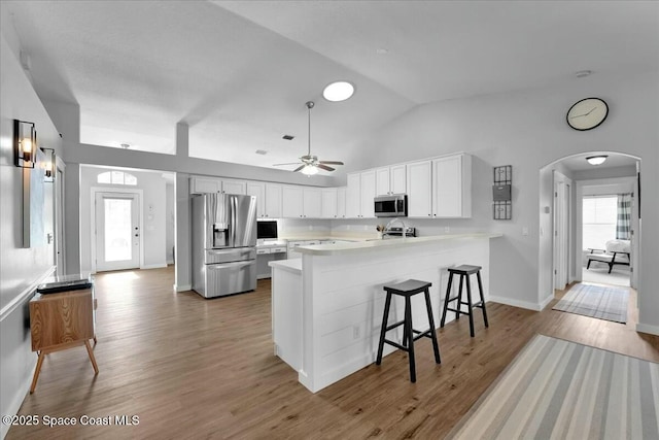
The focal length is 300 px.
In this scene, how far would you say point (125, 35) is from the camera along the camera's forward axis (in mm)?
3184

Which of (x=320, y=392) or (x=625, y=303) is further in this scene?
(x=625, y=303)

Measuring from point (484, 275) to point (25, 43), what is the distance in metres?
6.38

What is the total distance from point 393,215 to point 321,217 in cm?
210

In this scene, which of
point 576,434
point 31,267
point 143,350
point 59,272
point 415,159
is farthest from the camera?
point 415,159

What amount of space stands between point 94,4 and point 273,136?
3410mm

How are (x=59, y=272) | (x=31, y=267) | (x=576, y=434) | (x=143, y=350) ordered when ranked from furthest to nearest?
(x=59, y=272) > (x=143, y=350) > (x=31, y=267) > (x=576, y=434)

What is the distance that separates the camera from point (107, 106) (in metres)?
4.51

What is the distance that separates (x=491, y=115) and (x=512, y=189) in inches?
46.4

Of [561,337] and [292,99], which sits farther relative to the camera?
[292,99]

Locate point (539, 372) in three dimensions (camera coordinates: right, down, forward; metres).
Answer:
(1.79, 1.30, 2.56)

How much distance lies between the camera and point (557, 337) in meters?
3.28

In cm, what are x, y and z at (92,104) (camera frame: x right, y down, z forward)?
(-353, -171, 444)

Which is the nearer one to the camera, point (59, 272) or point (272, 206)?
point (59, 272)

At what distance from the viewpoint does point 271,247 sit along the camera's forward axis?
6.16 metres

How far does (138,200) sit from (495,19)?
27.5ft

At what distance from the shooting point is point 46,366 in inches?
106

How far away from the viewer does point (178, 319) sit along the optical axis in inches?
154

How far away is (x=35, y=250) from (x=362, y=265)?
9.07ft

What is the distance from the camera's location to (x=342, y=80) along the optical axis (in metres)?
4.59

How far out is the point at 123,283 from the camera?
19.9 feet

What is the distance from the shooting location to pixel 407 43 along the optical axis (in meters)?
3.46

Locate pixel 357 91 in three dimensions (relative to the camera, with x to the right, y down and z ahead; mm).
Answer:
(470, -2135, 4953)
